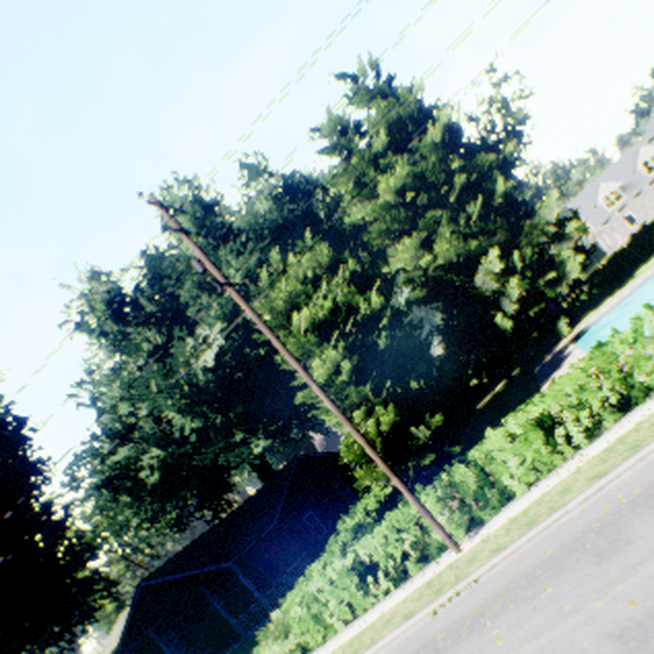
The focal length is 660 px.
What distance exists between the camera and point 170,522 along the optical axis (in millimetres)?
53164

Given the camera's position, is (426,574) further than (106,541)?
No

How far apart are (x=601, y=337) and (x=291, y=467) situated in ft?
70.1

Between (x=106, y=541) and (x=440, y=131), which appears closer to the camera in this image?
(x=440, y=131)

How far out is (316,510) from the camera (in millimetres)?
38887

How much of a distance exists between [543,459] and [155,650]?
35236 mm

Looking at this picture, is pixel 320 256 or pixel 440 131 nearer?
pixel 320 256

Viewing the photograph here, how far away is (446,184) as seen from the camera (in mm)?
49432

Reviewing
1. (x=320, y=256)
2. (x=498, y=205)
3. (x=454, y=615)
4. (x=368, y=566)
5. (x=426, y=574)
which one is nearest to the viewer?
(x=454, y=615)

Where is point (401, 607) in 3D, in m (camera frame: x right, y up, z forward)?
(1.84, -6.95, 15.34)

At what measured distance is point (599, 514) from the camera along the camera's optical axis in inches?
452

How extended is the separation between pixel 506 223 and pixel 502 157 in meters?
4.92

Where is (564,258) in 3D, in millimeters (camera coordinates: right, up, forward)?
(16105, 4357, 45160)

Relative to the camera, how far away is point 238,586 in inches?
1482

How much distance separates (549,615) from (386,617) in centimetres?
717

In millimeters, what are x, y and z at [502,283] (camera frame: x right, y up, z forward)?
(12554, 2830, 47501)

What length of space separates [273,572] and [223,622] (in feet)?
29.1

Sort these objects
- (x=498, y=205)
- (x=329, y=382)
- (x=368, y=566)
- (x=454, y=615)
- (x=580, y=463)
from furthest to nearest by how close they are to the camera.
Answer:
(x=498, y=205) > (x=329, y=382) > (x=368, y=566) > (x=580, y=463) > (x=454, y=615)

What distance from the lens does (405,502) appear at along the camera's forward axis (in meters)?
17.6

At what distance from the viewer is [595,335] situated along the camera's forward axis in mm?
41891

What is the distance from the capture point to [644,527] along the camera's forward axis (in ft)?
31.4

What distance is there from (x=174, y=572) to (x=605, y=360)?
82.3ft

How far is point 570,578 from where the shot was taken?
9.88m
